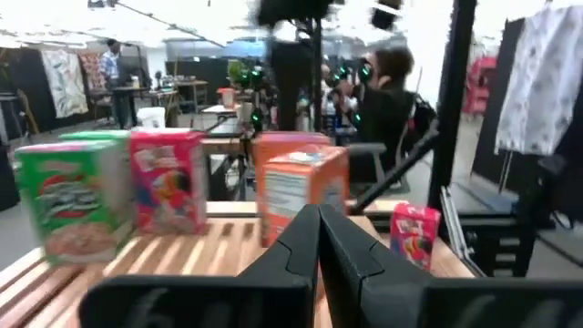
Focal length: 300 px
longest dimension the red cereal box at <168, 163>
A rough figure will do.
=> Approx. 0.13 metres
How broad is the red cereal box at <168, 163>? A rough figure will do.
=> Approx. 0.08 metres
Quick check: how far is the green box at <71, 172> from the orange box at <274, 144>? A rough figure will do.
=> Approx. 0.20 metres
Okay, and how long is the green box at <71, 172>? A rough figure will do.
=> Approx. 0.13 metres
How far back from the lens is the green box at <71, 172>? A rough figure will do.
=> Approx. 0.28 metres
